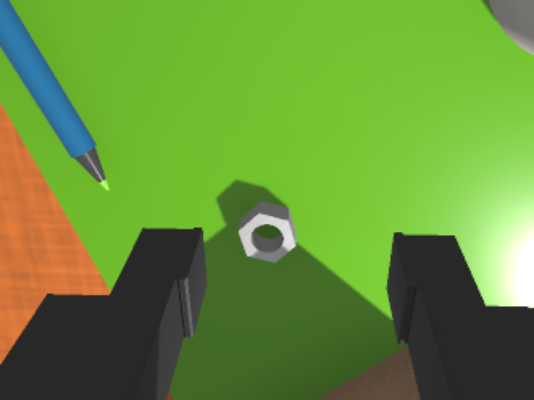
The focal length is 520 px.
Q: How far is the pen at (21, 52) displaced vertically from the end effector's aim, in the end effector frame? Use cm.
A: up by 3.0
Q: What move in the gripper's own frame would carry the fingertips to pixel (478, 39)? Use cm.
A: right by 5.7; up by 3.3; forward by 7.7
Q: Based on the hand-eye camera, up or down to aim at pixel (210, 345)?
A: down
